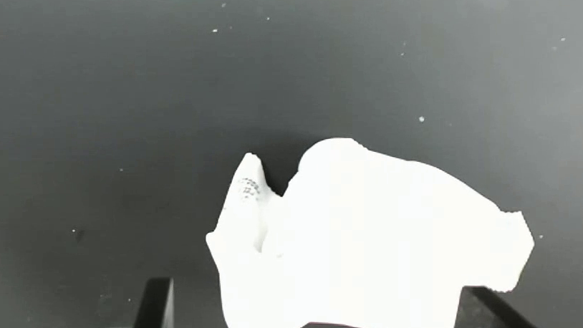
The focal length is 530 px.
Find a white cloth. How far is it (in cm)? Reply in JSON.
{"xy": [356, 252], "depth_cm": 31.8}
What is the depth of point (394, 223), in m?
0.309
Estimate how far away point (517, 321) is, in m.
0.132
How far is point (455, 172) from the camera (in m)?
0.299
